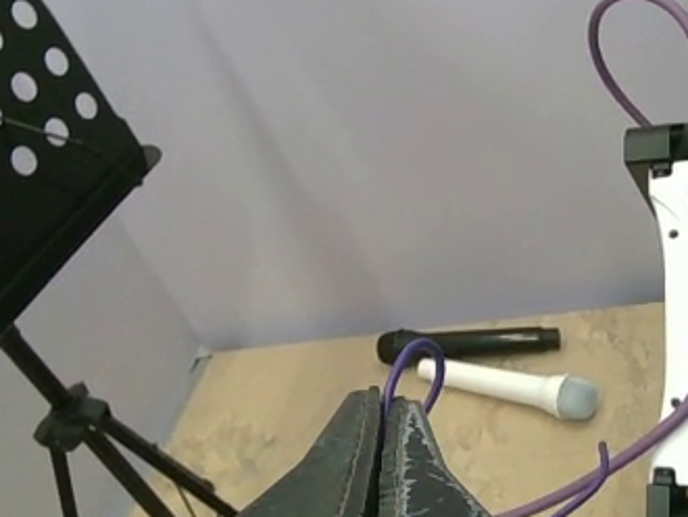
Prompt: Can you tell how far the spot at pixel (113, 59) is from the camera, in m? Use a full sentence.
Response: From where the picture was taken, the spot at pixel (113, 59) is about 0.997 m away.

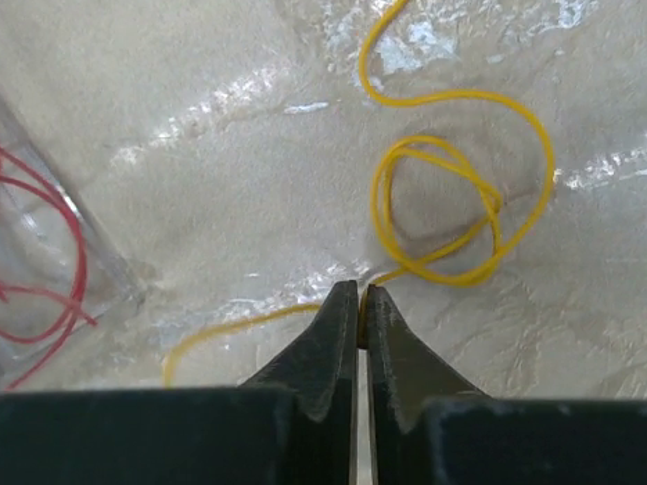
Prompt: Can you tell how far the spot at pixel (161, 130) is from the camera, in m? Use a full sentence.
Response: From where the picture was taken, the spot at pixel (161, 130) is about 0.173 m away.

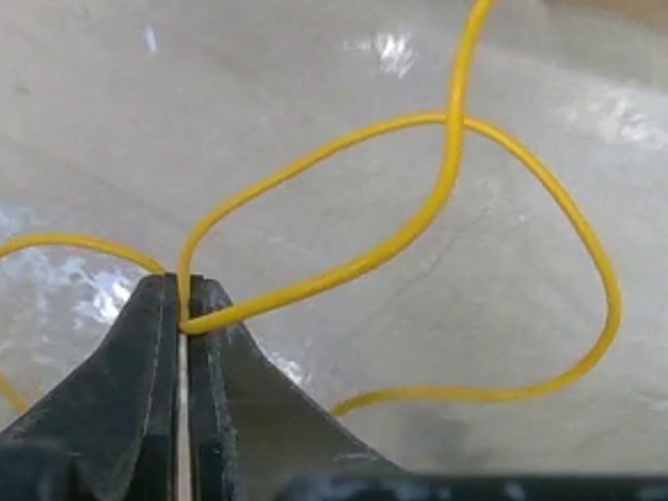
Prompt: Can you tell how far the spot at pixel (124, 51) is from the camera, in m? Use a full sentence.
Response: From where the picture was taken, the spot at pixel (124, 51) is about 0.254 m away.

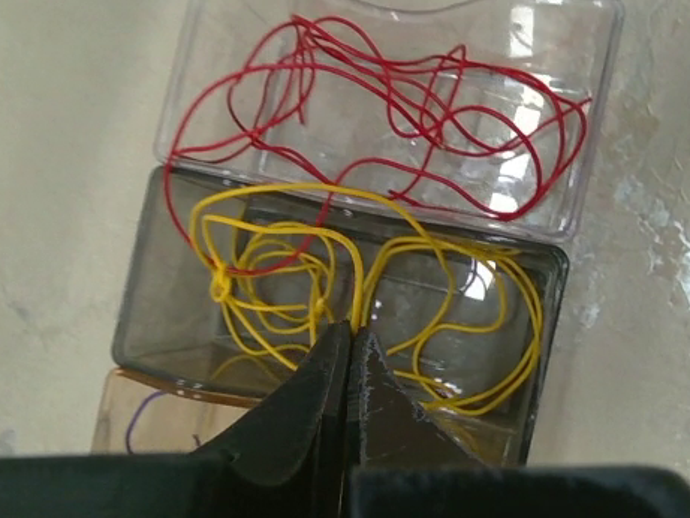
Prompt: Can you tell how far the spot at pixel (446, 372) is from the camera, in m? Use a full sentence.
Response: From where the picture was taken, the spot at pixel (446, 372) is about 0.250 m away.

